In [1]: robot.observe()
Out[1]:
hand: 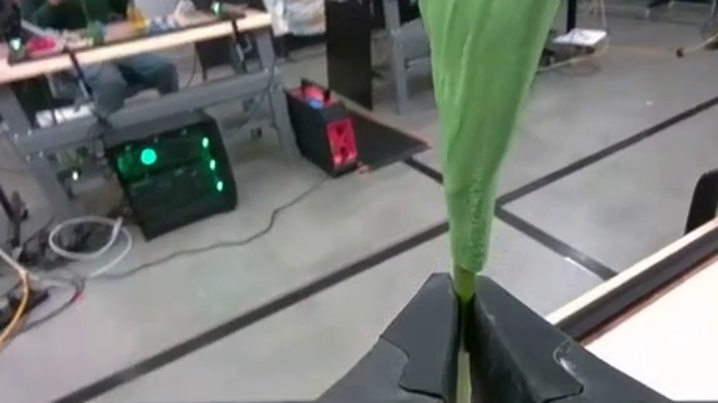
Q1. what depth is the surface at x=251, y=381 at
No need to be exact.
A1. 5 ft.

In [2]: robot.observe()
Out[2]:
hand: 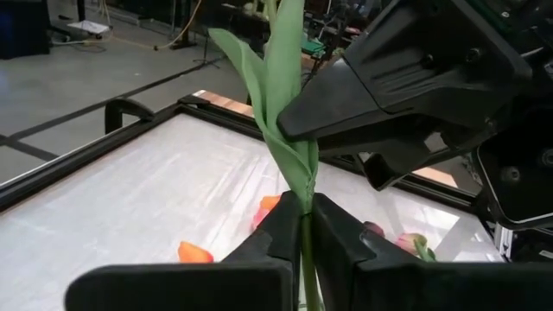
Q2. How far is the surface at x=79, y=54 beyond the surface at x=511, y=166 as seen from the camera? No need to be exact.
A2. 9 ft.

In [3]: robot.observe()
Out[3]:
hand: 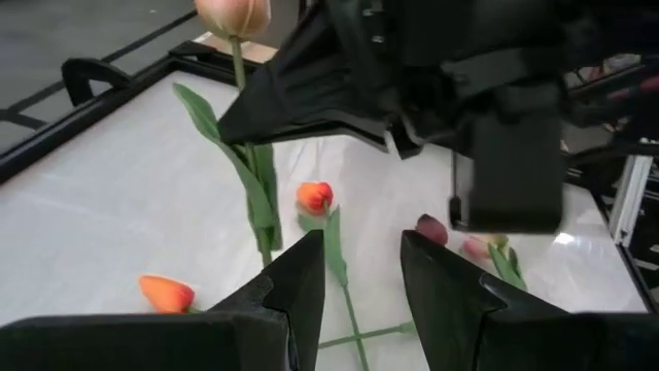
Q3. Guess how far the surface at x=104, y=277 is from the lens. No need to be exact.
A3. 1 ft.

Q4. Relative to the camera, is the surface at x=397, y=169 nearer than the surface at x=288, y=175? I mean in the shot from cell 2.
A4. No.

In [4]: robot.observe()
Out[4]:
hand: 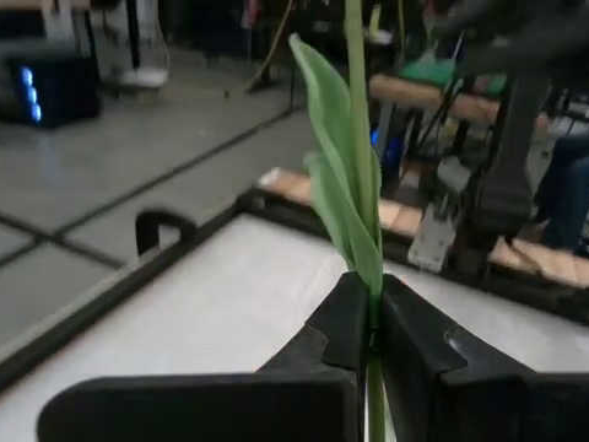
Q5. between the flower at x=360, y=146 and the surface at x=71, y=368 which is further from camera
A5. The surface at x=71, y=368.

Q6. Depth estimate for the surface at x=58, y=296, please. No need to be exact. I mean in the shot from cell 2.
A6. 1 ft.

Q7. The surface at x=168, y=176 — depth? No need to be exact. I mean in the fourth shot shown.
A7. 9 ft.

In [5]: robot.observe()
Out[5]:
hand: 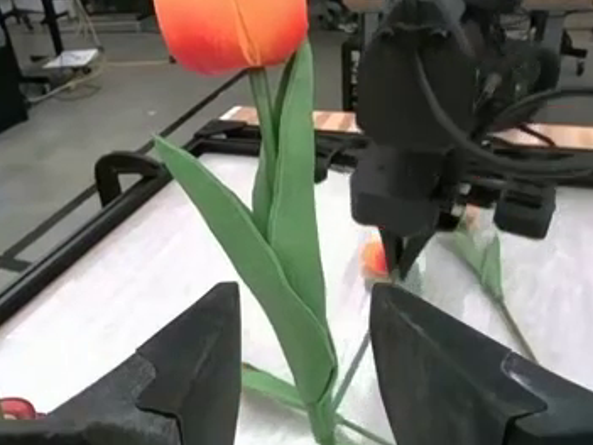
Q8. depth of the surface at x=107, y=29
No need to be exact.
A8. 17 ft.

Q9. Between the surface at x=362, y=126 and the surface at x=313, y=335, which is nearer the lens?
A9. The surface at x=313, y=335.

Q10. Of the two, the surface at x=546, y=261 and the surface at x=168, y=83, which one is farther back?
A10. The surface at x=168, y=83.

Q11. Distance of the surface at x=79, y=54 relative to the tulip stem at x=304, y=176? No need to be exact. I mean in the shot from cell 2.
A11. 12 ft.

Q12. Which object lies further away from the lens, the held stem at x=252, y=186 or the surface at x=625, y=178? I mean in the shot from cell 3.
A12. The surface at x=625, y=178.

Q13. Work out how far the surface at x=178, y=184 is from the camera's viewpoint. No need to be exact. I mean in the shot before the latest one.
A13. 8 ft.

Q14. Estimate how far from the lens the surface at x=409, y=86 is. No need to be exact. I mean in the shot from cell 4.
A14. 6 ft.

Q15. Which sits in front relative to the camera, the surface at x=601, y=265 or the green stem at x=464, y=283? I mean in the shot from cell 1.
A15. The green stem at x=464, y=283.

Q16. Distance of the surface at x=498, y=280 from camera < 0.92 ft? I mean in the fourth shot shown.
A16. No.

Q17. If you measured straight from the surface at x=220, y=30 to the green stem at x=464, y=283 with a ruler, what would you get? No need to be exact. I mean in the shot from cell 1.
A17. 9 ft.

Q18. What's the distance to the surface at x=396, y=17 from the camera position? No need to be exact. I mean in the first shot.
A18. 10 ft.

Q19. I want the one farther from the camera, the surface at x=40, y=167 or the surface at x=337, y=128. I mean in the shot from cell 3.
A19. The surface at x=40, y=167.

